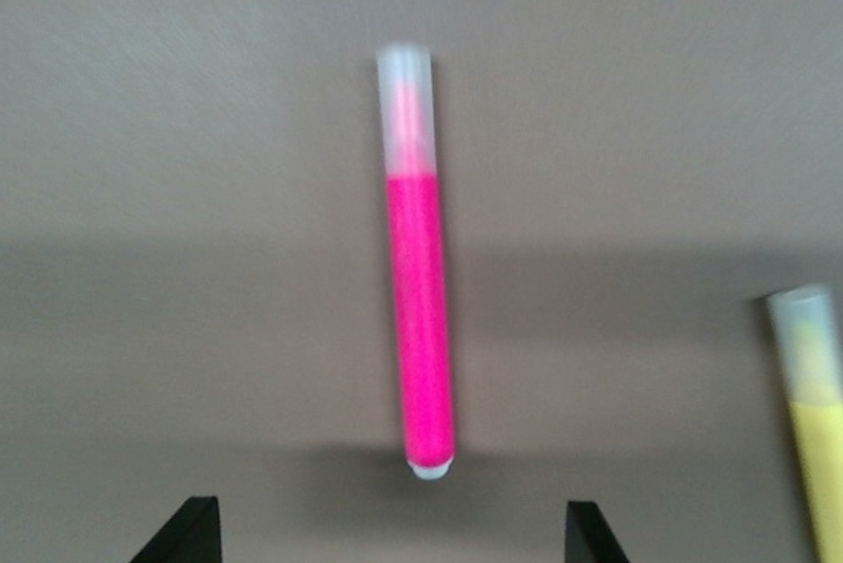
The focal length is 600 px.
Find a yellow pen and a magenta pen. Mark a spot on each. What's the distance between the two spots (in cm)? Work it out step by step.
Yellow pen: at (803, 316), depth ≈ 17.9 cm
Magenta pen: at (411, 194), depth ≈ 17.2 cm
Offset across the image ≈ 12.4 cm
Depth offset = 17.9 - 17.2 = 0.7 cm
Distance = √(offset across the image² + depth offset²) = √(12.4² + 0.7²) = 12.4 cm
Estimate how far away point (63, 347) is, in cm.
20.0
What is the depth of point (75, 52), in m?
0.180
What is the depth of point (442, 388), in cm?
18.5
